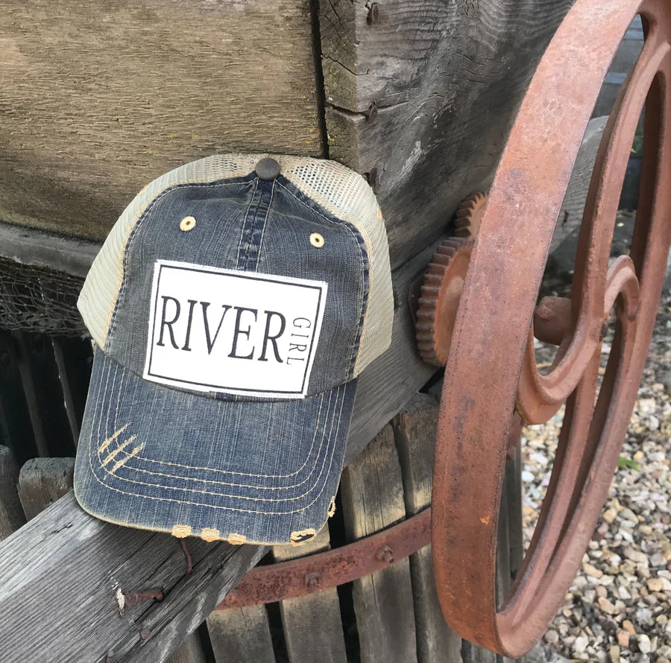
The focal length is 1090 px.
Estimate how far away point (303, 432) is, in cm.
65.6
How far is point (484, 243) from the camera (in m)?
0.62
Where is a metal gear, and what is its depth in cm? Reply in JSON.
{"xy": [440, 299], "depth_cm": 79.5}
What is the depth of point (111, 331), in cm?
66.4
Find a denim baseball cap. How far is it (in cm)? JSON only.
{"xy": [232, 348], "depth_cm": 64.8}
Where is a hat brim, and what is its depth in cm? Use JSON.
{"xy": [209, 460], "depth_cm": 63.4}
